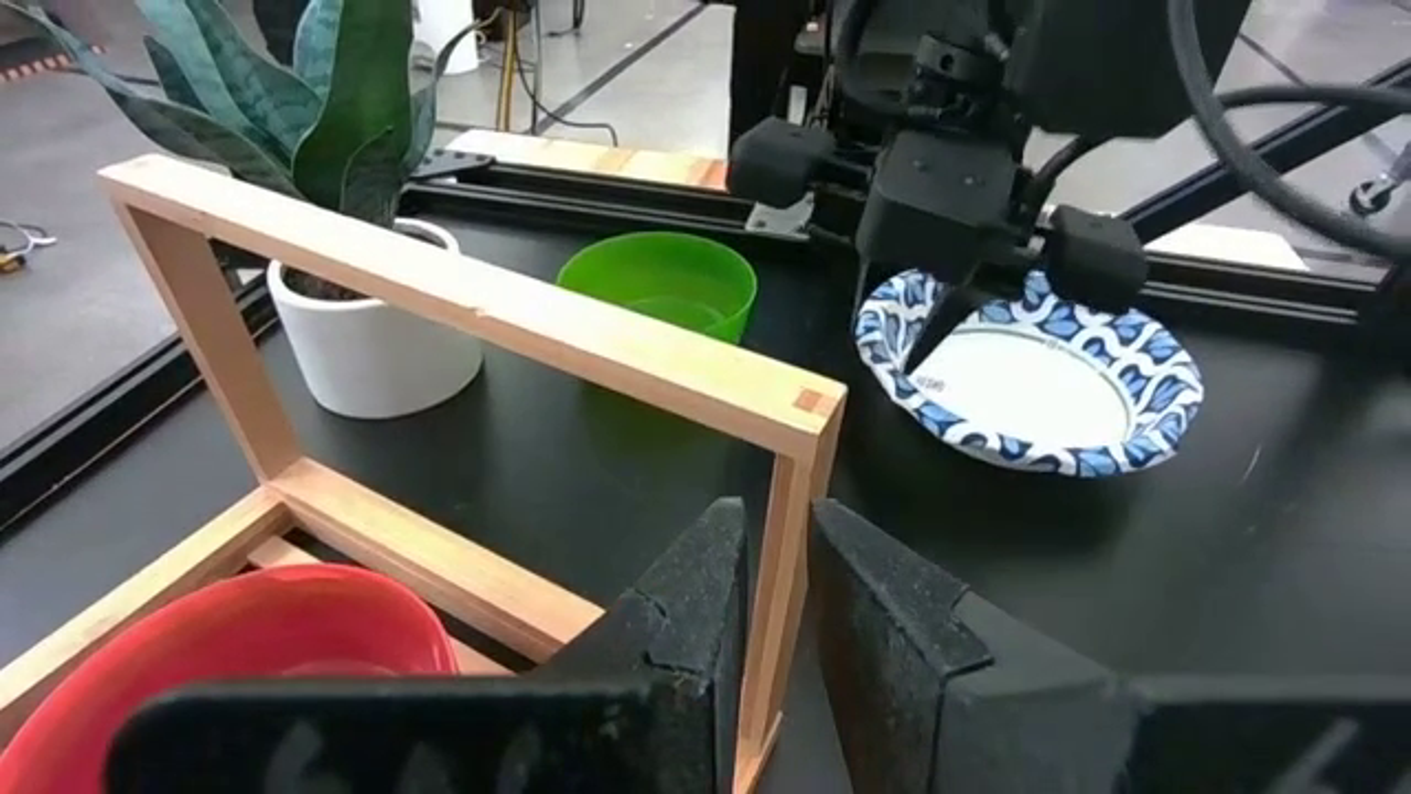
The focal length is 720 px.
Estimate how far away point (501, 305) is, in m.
0.178
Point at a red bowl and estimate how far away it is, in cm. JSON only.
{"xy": [300, 618], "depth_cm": 23.5}
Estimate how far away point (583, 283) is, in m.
0.449
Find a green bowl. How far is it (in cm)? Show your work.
Pixel: (669, 274)
Endpoints: (586, 247), (753, 303)
Apparent span = √((753 - 586)² + (303 - 247)²) = 176 px
True span ≈ 11.4 cm
Depth = focal length · true span / apparent span = 720 · 11.4 / 176 = 46.6 cm
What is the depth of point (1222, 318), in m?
0.500
